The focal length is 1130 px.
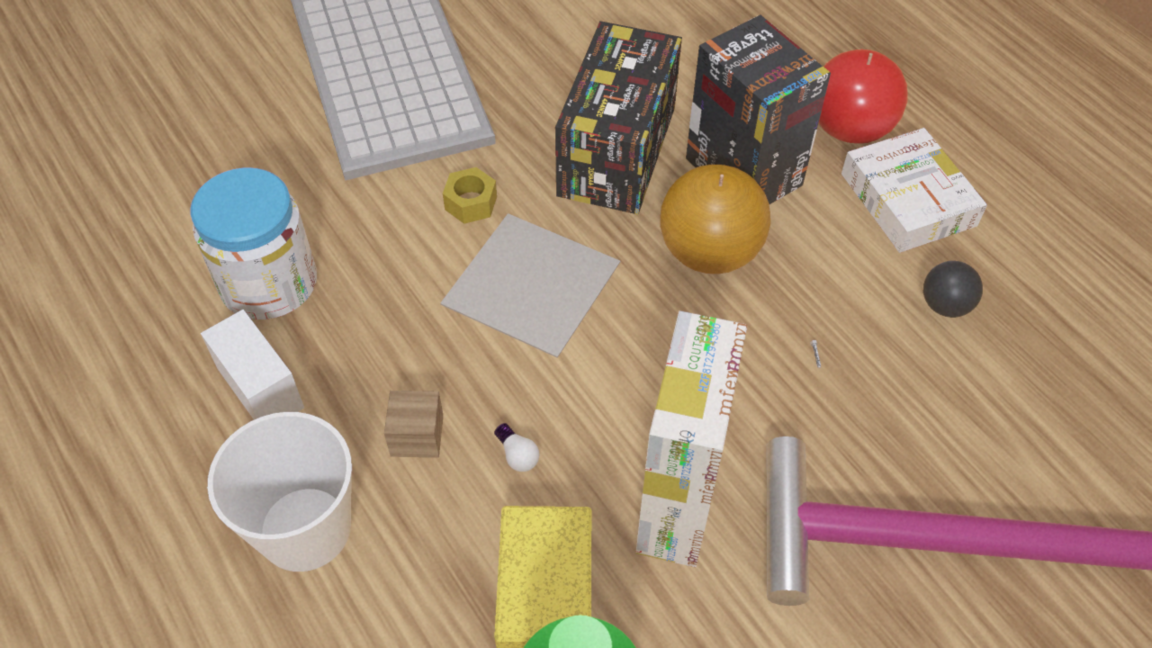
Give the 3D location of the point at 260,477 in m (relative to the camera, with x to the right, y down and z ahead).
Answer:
(-0.207, 0.101, 0.741)

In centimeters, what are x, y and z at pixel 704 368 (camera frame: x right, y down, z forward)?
(7.3, 2.5, 63.9)

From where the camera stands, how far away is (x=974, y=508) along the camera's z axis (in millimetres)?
767

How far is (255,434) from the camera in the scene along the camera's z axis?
717 millimetres

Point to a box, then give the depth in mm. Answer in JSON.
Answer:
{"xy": [913, 189], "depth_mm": 896}

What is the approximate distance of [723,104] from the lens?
86.2cm

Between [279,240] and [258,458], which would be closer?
[258,458]

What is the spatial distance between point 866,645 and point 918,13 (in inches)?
24.39

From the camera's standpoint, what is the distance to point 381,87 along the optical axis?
976 millimetres

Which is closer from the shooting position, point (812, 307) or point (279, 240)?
point (279, 240)

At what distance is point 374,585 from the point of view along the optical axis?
2.410 ft

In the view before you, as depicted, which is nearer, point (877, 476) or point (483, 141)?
point (877, 476)

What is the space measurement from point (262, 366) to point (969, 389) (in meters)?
0.51

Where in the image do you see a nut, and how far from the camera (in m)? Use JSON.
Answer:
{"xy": [470, 184], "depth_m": 0.922}

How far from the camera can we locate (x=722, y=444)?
24.07 inches

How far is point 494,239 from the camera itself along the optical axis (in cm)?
89.8

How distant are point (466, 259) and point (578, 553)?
0.28m

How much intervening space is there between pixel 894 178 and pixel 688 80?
0.21 metres

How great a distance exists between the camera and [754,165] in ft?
2.84
